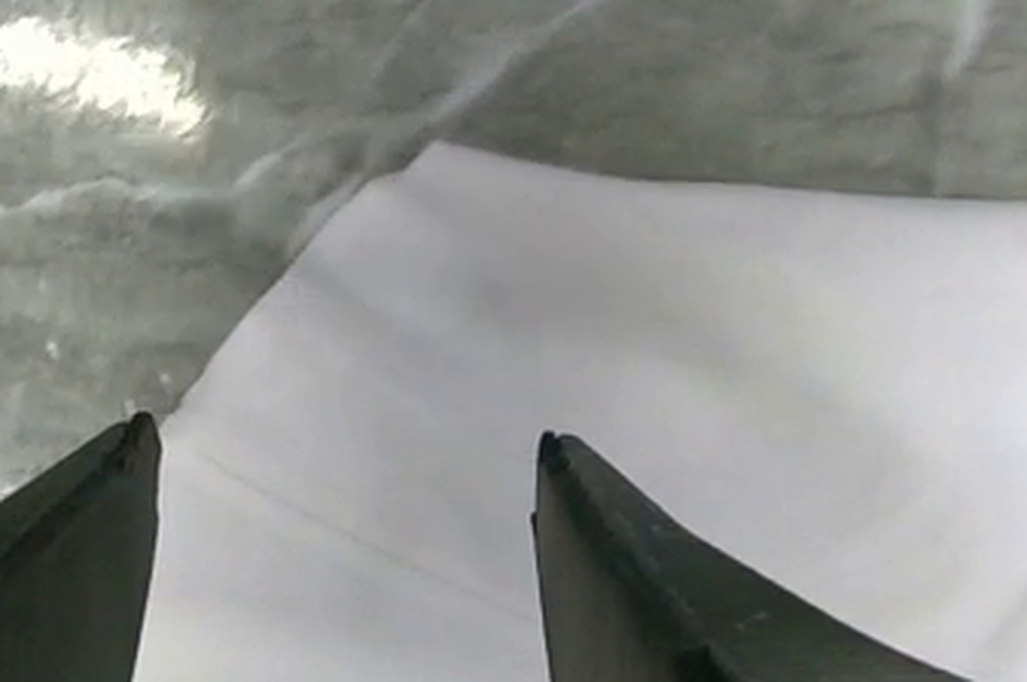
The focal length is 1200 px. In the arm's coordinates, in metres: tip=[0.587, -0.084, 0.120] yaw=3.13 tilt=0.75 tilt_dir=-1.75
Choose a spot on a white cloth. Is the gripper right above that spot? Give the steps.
White cloth: at (955, 418)
Spot straight below the gripper: (295, 330)
Error right in the picture ≈ 0.147 m
Error up in the picture ≈ -0.021 m
Picture right, in the arm's axes = (cos(yaw), sin(yaw)) = (cos(3.13), sin(3.13)) = (-1.000, 0.012)
Picture up, in the arm's axes = (-sin(yaw), cos(yaw)) = (-0.012, -1.000)
Move = error right × picture right + error up × picture up = 0.147 × (-1.000, 0.012) + (-0.021) × (-0.012, -1.000) = (-0.147, 0.023) m
Target = tip + move = (0.587, -0.084) + (-0.147, 0.023) = (0.440, -0.061) m
Distance to move = √((-0.147)² + 0.023²) = 0.149 m
Lined up (within 0.02 m)? 0.149 ≥ 0.02, so no
